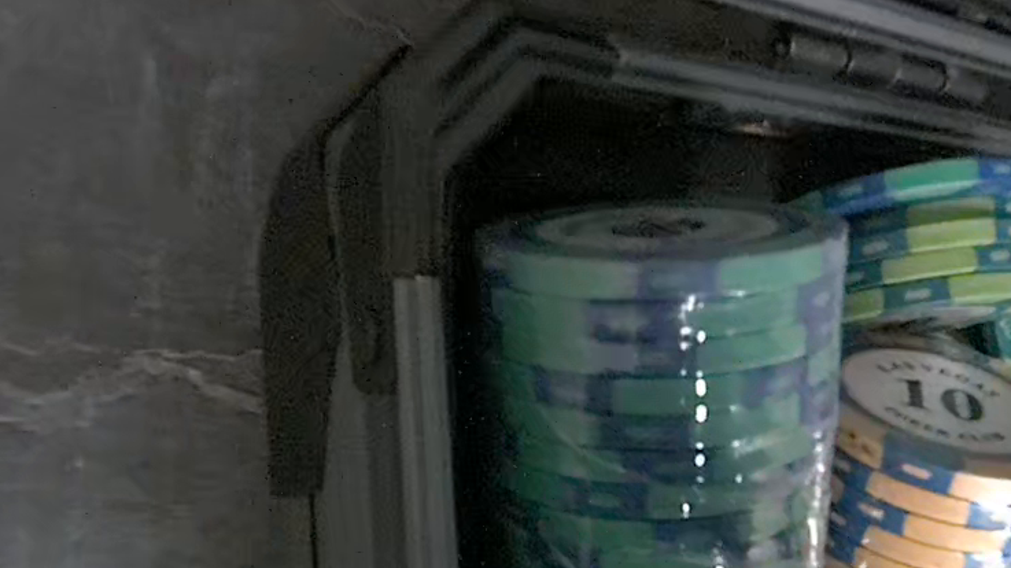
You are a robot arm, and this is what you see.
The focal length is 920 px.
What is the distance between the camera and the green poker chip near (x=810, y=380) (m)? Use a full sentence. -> The depth at the green poker chip near (x=810, y=380) is 0.089 m.
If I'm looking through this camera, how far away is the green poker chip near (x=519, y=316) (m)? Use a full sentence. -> The green poker chip near (x=519, y=316) lies at roughly 0.086 m from the camera.
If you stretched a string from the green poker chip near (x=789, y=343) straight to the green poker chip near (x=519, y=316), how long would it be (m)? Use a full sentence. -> Going straight from the green poker chip near (x=789, y=343) to the green poker chip near (x=519, y=316) covers 0.025 m.
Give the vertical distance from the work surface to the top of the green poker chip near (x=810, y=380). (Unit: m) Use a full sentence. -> Measured up from the work surface, the highest point of the green poker chip near (x=810, y=380) is at 0.069 m.
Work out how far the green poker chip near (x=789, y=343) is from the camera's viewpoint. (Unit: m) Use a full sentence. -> Judging by eye, the green poker chip near (x=789, y=343) is 0.086 m from the camera.
